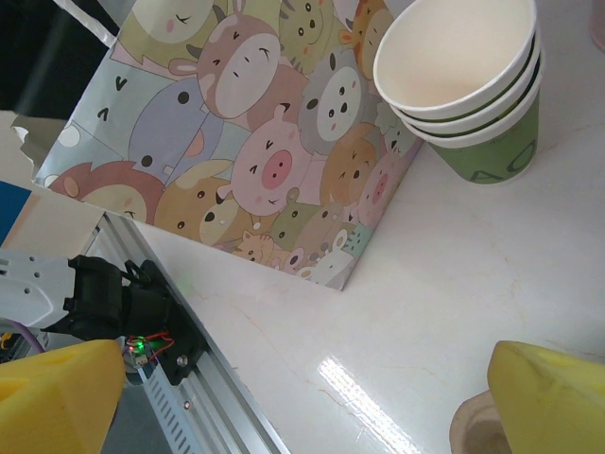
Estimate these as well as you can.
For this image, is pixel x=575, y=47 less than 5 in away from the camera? No.
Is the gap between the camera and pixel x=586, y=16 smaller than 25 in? Yes.
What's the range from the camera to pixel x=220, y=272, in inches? 18.7
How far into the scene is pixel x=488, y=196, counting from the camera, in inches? 12.1
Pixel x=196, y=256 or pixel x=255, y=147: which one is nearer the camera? pixel x=255, y=147
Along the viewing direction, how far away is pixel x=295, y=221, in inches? 10.6
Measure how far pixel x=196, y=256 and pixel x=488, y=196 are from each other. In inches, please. 14.6
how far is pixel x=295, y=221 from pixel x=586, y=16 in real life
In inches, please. 11.7
